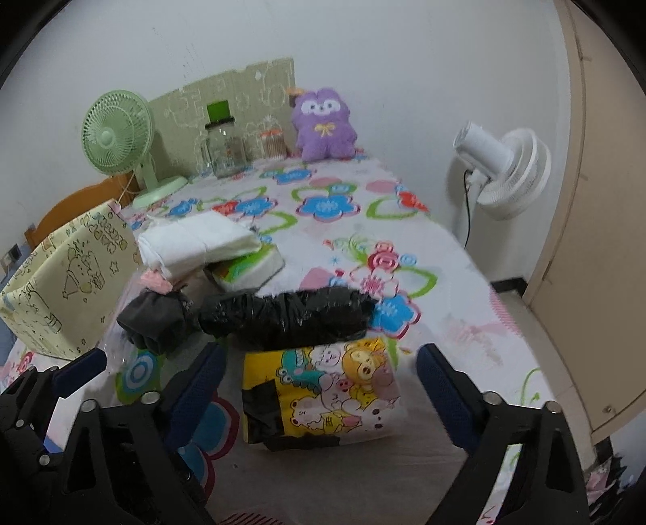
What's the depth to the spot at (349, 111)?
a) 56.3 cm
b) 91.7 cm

a

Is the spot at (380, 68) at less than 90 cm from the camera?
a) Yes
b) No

a

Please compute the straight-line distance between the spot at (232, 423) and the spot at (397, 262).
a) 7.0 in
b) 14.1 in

a

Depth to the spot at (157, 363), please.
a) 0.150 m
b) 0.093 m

a

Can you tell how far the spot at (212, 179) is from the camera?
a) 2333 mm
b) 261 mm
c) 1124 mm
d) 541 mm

d

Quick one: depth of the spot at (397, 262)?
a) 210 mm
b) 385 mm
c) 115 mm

a

